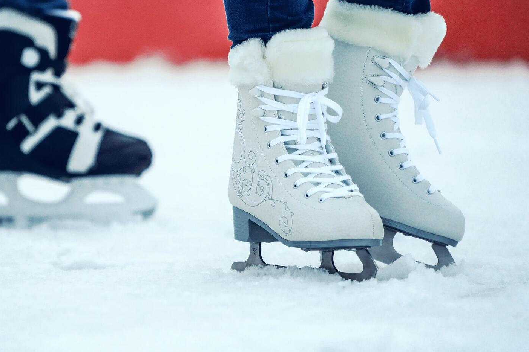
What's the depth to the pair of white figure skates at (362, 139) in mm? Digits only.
968
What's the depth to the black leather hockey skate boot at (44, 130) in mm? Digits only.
1312
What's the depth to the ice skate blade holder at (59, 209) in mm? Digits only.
1330
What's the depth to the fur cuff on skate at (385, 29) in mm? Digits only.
945
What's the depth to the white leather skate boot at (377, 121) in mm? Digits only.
963
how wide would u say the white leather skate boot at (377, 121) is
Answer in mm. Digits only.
107
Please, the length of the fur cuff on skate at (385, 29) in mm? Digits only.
131
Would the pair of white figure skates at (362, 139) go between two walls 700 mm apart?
Yes.
